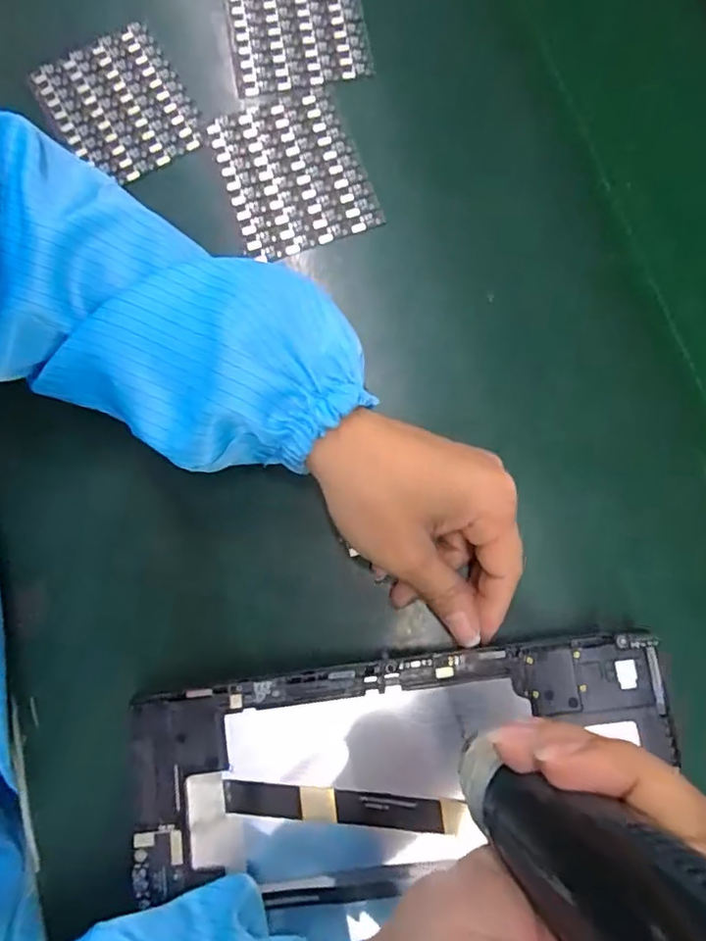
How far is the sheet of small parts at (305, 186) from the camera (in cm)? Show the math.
Edges: (273, 99), (323, 245)
Actual span ≈ 9.0 cm
Span in pixels = √((323 - 273)² + (245 - 99)²) = 154 px
Focal length ≈ 590 px
Depth = focal length · actual span / span in pixels = 590 · 9.0 / 154 = 34.5 cm
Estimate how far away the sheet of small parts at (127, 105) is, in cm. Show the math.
Edges: (85, 45), (155, 171)
Actual span ≈ 8.7 cm
Span in pixels = √((155 - 85)² + (171 - 45)²) = 144 px
Depth = focal length · actual span / span in pixels = 590 · 8.7 / 144 = 35.6 cm
